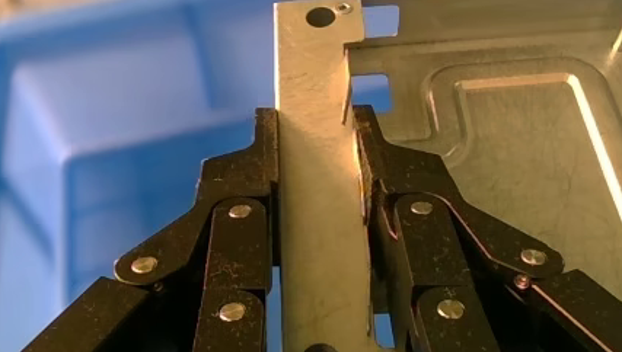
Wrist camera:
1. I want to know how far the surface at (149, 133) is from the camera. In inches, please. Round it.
11 inches
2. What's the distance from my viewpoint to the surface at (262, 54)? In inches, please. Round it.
11 inches
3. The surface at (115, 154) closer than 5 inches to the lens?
nope
